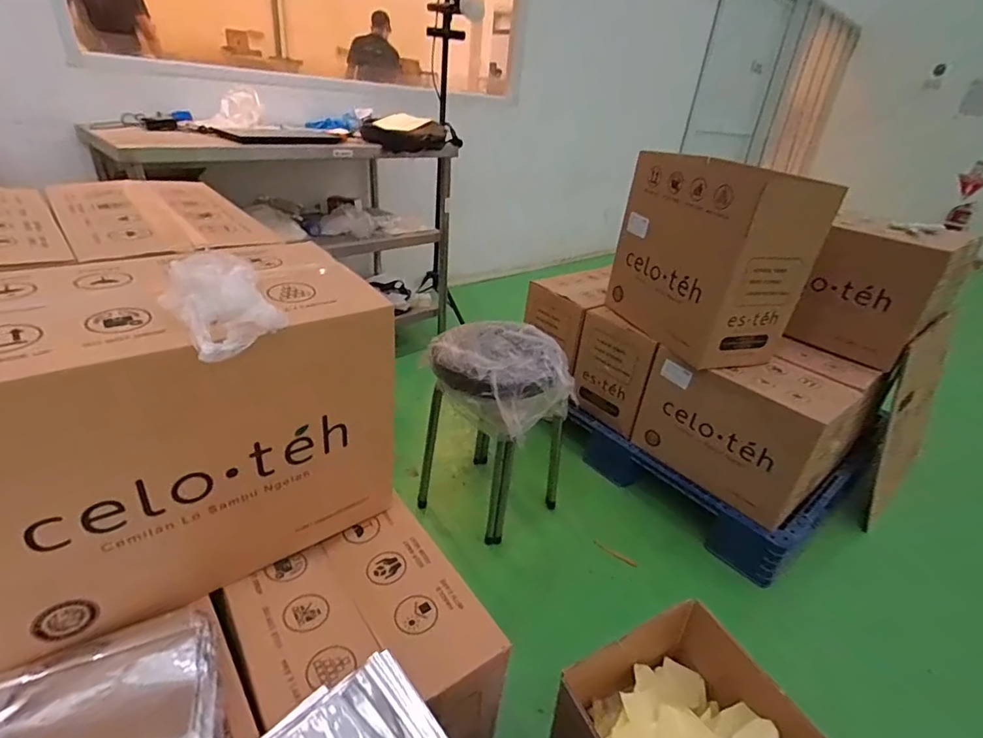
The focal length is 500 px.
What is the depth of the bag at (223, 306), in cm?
49.4
